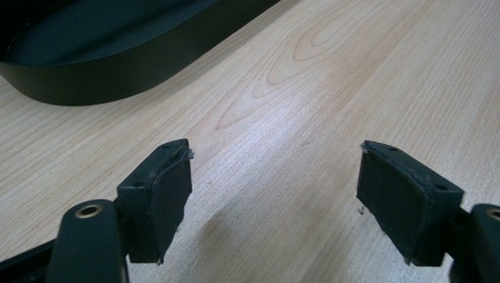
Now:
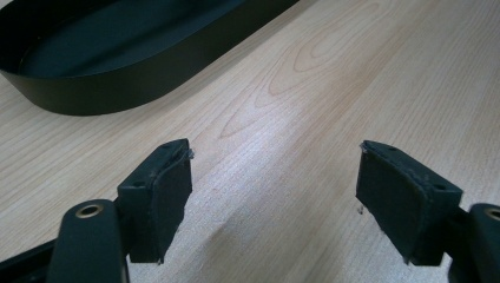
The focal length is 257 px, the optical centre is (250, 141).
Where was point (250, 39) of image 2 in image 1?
[248, 26]
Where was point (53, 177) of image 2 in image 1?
[42, 170]
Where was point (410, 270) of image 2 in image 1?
[413, 268]
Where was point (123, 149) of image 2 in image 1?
[115, 140]
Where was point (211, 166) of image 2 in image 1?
[207, 159]
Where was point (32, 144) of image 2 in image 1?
[20, 135]
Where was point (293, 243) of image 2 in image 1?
[291, 239]
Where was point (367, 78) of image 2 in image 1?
[370, 67]
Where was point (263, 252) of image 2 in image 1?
[260, 249]
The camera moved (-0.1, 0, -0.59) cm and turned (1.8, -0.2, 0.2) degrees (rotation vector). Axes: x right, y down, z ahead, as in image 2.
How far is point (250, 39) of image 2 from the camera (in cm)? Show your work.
Same point in image 1: (248, 26)
Lens distortion: small
Without the rotation = (248, 26) rotated by (-1.8, 0.2, -0.2) degrees = (249, 36)
Shift in y = 36 - 39 = -3 px, too small to triangulate
Estimated depth ≈ 20.8 cm
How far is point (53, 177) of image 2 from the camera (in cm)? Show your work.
Same point in image 1: (42, 170)
Lens distortion: small
Without the rotation = (42, 170) rotated by (-1.8, 0.2, -0.2) degrees = (43, 179)
Shift in x = 43 - 53 = -10 px
Pixels from centre = 43 - 250 = -207 px
Depth = (focal length * move right - pixels from centre * move ahead) / shift = (257 * (-0.1) - (-207) * (-0.59)) / (-10) = (-25.7 - 122.13) / (-10) = -147.83 / (-10) = 14.8 cm
